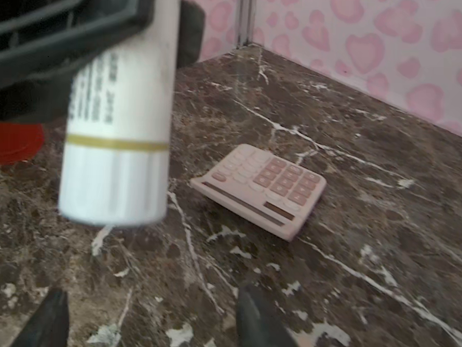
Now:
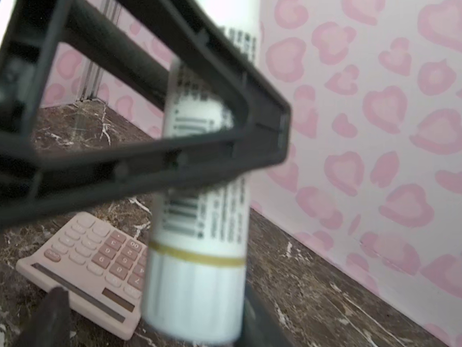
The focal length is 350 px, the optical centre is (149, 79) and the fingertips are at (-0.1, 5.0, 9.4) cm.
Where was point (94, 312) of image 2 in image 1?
[259, 219]
